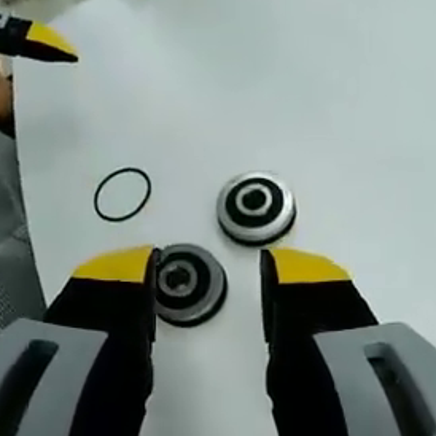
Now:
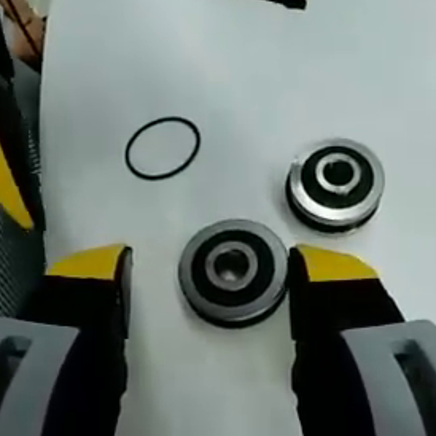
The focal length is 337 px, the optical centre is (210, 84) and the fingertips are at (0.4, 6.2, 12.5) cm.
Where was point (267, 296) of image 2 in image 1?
[206, 300]
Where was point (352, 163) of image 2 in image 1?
[265, 190]
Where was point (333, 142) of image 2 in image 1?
[248, 175]
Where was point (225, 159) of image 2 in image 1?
[173, 196]
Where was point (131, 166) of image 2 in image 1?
[99, 212]
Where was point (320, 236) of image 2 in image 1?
[249, 249]
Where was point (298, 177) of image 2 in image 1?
[223, 207]
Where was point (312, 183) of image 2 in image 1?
[234, 210]
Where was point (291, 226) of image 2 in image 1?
[226, 244]
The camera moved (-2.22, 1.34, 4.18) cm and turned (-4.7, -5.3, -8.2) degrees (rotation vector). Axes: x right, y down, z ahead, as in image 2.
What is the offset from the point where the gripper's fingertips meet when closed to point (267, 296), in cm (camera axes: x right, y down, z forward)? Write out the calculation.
Match in image 1: (206, 300)
Lens distortion: too large to triangulate
Estimated depth ≈ 10.2 cm
Right of the camera ≈ 2.0 cm
Down from the camera ≈ 7.5 cm
From the fingertips = (right, down, depth) − fingertips = (2.0, 7.5, 10.2) − (0.4, 6.2, 12.5) = (1.6, 1.3, -2.3) cm
If I closed now, would that point be between the fingertips? maybe
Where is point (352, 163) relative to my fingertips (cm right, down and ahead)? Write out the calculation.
Match in image 1: (265, 190)
Lens distortion: too large to triangulate
Estimated depth ≈ 13.2 cm
Right of the camera ≈ 6.1 cm
Down from the camera ≈ 3.3 cm
From the fingertips = (right, down, depth) − fingertips = (6.1, 3.3, 13.2) − (0.4, 6.2, 12.5) = (5.7, -2.9, 0.7) cm
If I closed now, would that point be between the fingertips? no
